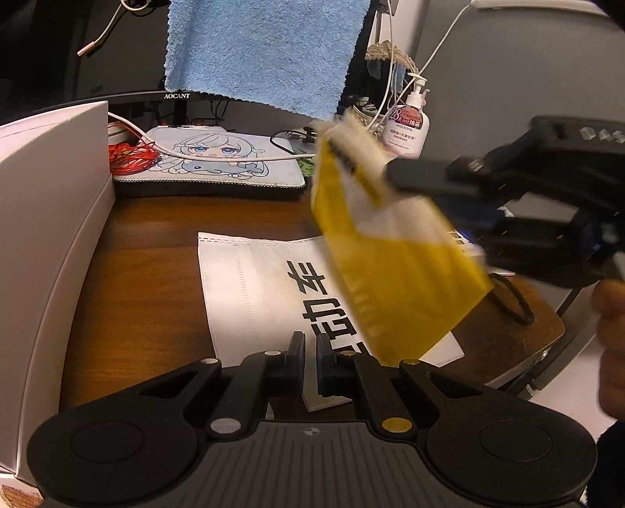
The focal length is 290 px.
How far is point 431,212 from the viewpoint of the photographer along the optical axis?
117 mm

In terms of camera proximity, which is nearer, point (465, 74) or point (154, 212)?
point (154, 212)

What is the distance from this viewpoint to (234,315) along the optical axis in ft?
0.602

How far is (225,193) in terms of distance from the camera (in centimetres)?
30.2

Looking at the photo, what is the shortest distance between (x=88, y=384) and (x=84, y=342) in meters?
0.031

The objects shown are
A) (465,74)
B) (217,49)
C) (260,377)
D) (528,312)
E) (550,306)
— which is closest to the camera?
(260,377)

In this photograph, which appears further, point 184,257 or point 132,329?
point 184,257

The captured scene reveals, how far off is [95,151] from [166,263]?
125 mm

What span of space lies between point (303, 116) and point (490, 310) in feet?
1.509

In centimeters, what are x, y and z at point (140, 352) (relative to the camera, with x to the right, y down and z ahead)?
(-10.1, 4.5, 14.4)

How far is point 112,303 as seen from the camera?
164 mm

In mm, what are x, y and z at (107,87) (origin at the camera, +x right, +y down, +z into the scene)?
(-318, -290, 297)

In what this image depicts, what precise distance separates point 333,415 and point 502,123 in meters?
0.451

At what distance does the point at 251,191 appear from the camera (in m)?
0.308

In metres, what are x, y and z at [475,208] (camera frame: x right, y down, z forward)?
(0.077, -0.031, 0.120)

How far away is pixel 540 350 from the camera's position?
219 mm

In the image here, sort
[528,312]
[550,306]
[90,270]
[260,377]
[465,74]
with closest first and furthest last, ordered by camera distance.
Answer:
[260,377]
[90,270]
[528,312]
[550,306]
[465,74]

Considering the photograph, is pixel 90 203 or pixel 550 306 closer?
pixel 90 203

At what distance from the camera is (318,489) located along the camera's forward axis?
0.136 feet

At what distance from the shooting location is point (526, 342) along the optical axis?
0.223 m

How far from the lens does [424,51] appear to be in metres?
0.439

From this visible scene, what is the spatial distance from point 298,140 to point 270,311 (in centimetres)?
40.1

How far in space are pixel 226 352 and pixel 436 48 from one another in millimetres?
618
